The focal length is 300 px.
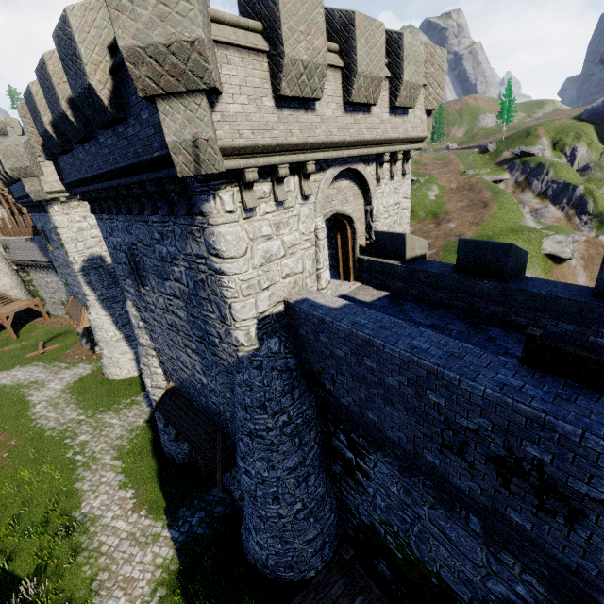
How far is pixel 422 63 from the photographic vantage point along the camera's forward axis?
9.73 metres

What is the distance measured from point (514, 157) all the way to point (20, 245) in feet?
251

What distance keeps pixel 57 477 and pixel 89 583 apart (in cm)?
693

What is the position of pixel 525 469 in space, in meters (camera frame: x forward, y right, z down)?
(4.42, 3.27, 2.45)

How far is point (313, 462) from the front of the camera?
397 inches

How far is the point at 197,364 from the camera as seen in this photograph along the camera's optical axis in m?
11.0

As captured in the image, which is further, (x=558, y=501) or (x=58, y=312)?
(x=58, y=312)

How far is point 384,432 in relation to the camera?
22.6ft

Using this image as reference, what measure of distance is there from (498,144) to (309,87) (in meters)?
72.9

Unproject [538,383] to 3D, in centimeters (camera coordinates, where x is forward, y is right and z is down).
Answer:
(445, 348, 120)

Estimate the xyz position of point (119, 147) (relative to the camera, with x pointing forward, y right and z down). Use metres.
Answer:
(7.46, -4.51, -3.81)

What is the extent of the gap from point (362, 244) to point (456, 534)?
29.4 ft

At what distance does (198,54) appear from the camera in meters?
4.87

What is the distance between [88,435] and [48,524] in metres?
5.58

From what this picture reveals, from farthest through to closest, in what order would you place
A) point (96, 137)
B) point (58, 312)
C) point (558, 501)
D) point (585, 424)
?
point (58, 312), point (96, 137), point (558, 501), point (585, 424)

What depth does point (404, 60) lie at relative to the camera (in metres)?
8.99

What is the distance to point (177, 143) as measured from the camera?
18.4ft

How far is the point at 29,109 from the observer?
9797 mm

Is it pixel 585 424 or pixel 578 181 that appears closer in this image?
pixel 585 424

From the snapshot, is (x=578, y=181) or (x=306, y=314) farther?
(x=578, y=181)

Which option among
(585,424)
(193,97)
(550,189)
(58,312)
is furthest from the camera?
(550,189)

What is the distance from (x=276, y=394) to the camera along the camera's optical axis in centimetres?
851

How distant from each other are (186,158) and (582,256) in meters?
45.8
